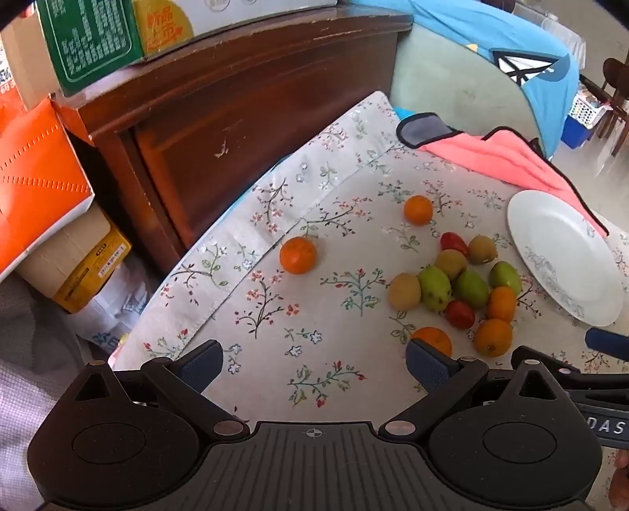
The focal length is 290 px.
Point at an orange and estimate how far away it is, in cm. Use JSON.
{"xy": [298, 254], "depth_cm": 23.3}
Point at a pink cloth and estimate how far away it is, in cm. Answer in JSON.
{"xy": [503, 157], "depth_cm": 32.3}
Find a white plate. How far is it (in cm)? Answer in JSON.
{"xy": [564, 252], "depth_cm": 26.0}
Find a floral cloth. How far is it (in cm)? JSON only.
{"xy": [315, 344], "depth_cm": 21.3}
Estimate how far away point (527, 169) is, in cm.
32.0
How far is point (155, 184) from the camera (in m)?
0.194
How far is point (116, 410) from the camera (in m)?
0.056
